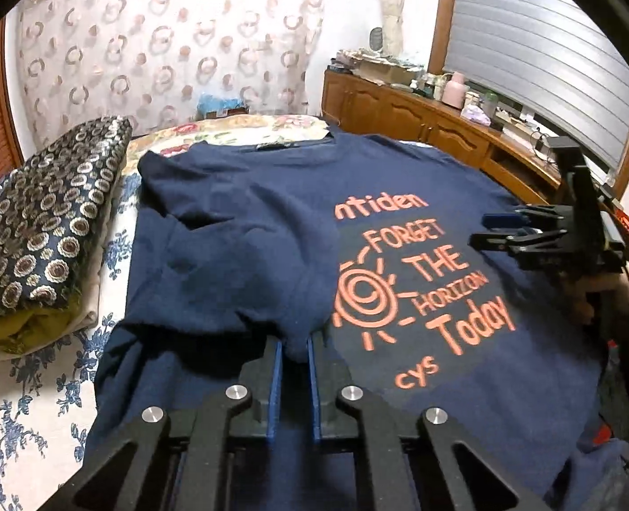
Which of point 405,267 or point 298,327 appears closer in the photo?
point 298,327

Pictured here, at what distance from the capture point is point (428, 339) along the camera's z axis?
0.16m

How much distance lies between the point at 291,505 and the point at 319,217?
206 mm

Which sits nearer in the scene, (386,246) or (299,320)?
(299,320)

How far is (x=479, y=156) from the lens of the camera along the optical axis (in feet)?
3.65

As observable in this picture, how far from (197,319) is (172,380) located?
0.04m

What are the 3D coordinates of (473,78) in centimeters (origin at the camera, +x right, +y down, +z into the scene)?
(108.5, -119.8, 132.2)

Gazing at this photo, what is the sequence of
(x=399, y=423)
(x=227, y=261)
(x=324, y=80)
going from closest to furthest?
(x=399, y=423), (x=227, y=261), (x=324, y=80)

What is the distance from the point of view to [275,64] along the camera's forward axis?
5.543ft

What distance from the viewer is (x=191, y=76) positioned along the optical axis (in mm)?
1481

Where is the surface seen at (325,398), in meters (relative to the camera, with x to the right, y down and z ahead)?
(0.004, 0.042, 0.074)

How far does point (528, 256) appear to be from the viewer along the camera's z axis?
0.18m

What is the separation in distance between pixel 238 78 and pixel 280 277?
2069mm

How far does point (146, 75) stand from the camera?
4.246 ft

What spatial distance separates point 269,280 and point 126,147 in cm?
25.9

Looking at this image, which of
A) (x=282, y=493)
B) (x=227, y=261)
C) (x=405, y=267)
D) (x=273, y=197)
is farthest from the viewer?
(x=273, y=197)

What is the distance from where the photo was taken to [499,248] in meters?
0.22

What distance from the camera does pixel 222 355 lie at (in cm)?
13.1

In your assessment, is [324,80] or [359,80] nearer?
[359,80]

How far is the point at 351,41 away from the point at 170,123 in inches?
63.74

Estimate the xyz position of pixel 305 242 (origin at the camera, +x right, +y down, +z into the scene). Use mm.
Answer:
(-7, -10, 201)

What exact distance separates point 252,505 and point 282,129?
4.420 feet

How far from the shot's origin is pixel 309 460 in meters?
0.10
